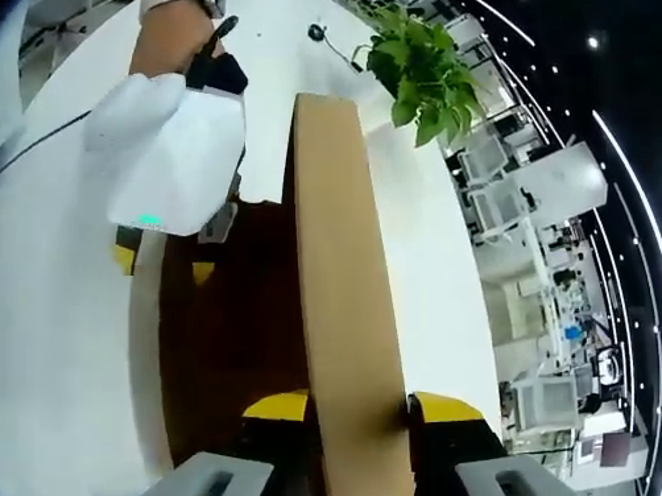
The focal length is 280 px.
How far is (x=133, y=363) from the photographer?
0.668ft

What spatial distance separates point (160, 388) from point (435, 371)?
1.635 feet

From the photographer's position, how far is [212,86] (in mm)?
140

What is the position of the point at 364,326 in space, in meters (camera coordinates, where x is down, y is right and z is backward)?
(0.032, 0.013, -0.108)

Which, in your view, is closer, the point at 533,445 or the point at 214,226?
the point at 214,226

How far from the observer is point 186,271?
0.274m

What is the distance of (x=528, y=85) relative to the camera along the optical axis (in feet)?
13.078

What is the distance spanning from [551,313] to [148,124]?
3205 millimetres

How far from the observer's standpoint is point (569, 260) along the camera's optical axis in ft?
11.467

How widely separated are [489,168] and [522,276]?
1289 millimetres

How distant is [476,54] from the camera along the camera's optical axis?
4.690 meters

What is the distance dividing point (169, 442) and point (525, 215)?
116.54 inches

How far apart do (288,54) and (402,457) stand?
770 mm

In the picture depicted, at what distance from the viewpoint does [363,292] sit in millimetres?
115

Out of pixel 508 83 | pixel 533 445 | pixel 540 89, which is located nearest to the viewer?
pixel 533 445

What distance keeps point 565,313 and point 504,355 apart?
2387mm

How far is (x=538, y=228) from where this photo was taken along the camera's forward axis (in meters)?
3.767

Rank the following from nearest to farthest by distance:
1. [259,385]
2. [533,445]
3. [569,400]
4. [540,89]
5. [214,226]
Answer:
[214,226] → [259,385] → [569,400] → [533,445] → [540,89]

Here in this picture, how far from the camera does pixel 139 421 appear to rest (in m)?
0.181

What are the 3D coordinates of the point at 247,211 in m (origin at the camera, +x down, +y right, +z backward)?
(-0.037, -0.085, -0.272)

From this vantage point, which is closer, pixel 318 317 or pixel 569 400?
pixel 318 317

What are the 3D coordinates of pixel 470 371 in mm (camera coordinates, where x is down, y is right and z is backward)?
(316, 357, -604)

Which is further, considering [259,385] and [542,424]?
[542,424]
